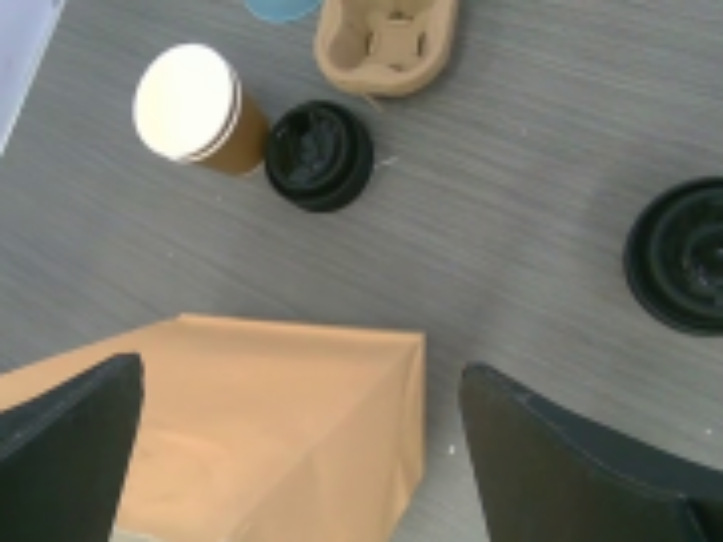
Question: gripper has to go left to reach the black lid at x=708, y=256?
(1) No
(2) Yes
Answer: 1

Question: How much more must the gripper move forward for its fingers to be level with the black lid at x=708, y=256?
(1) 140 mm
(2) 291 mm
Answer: 1

